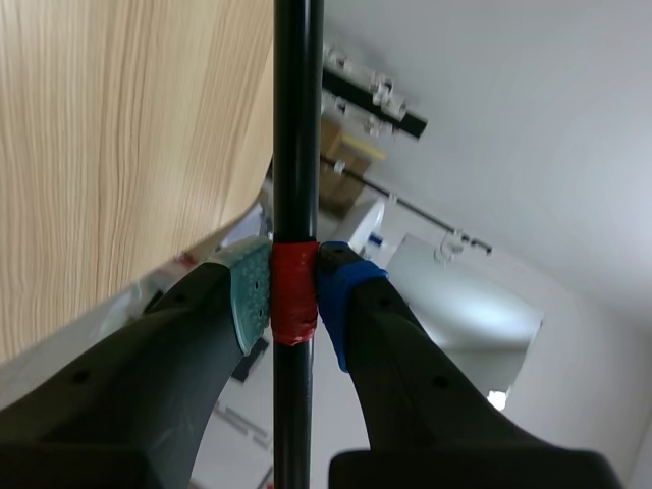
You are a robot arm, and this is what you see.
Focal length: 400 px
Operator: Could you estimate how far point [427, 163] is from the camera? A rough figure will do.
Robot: 209 cm.
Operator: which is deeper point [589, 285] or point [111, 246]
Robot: Point [589, 285].
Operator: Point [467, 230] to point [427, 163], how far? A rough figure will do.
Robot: 58 cm.
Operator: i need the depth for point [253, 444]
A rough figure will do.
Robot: 221 cm.
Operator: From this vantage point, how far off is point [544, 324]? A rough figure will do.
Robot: 229 cm.
